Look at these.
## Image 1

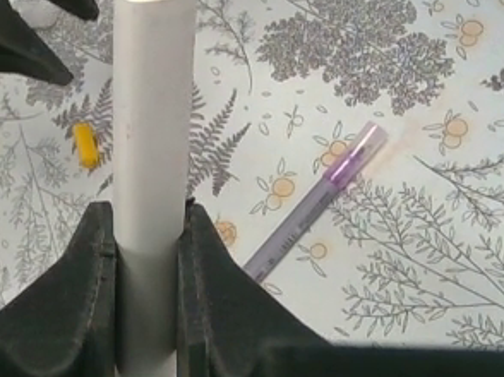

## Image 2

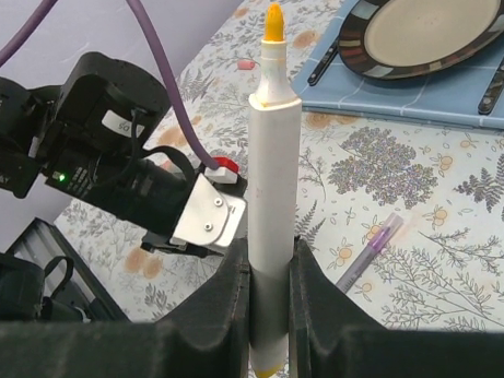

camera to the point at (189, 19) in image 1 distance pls 9.7 centimeters.
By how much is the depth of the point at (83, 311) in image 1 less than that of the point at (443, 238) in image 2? 27.6 centimeters.
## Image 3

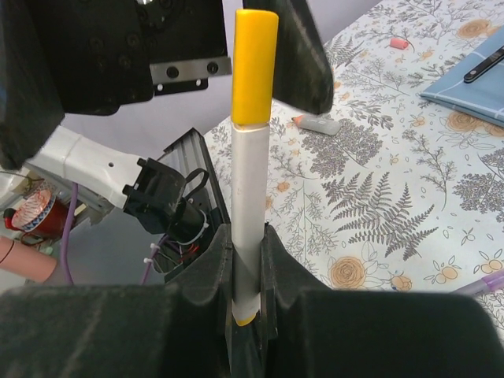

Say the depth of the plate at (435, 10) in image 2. 51.1 centimeters.
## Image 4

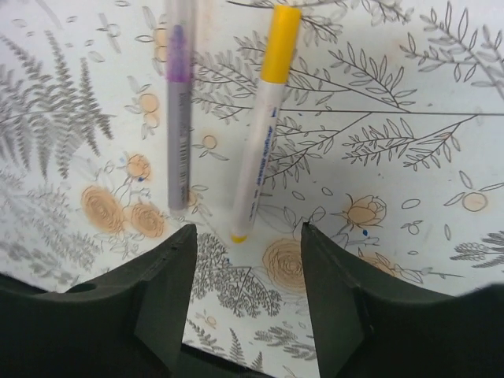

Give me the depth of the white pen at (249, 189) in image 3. 10.5 centimeters.
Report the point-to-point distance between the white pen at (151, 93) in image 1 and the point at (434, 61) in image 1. 30.2 centimeters.
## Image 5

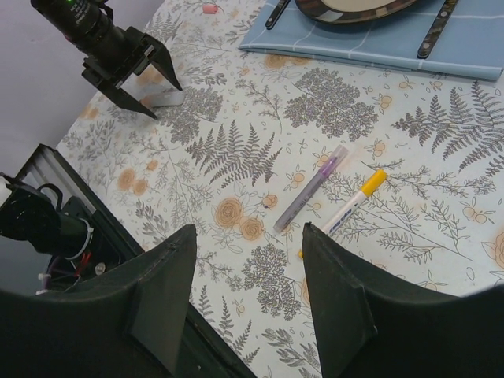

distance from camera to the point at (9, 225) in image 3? 77.5 centimeters.
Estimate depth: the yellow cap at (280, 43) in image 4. 13.1 centimeters.
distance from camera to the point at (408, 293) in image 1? 33.3 centimeters.
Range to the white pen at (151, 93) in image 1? 10.0 centimeters.
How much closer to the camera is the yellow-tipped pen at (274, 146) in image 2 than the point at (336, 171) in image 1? 25.9 centimeters.
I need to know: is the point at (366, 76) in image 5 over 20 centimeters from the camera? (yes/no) Yes.
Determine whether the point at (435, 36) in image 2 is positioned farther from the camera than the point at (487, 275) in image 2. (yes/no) Yes.
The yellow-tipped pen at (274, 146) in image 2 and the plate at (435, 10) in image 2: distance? 51.1 centimeters.
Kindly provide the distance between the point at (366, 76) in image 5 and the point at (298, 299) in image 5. 27.0 centimeters.
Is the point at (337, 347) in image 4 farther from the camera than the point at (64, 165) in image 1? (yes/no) No.
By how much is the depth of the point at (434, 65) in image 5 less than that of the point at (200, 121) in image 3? 41.8 centimeters.
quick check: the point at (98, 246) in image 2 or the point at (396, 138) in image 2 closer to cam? The point at (396, 138) in image 2.
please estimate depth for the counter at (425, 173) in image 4 13.9 centimeters.
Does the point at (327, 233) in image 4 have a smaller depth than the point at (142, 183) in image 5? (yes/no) Yes.
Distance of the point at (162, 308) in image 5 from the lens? 9.4 centimeters.
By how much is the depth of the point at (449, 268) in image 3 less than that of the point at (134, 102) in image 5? 17.7 centimeters.
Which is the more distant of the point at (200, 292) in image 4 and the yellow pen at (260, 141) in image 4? The point at (200, 292) in image 4.
